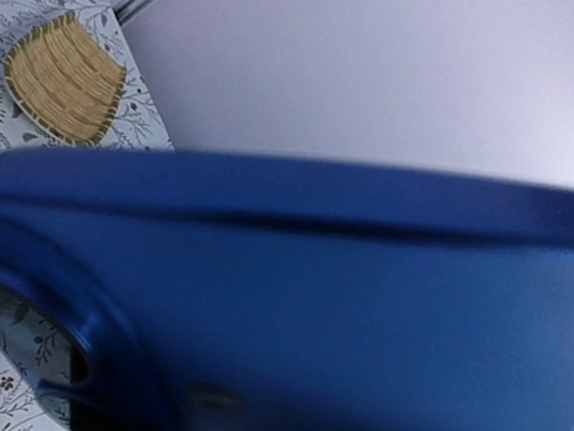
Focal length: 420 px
The estimated depth of the surface at (94, 141) from the camera is forty-eight centimetres.
The segment joining the surface at (378, 120) and the surface at (456, 161) has a length of thirteen centimetres.
In this image, the depth of the surface at (427, 153) is roughly sixty-one centimetres.
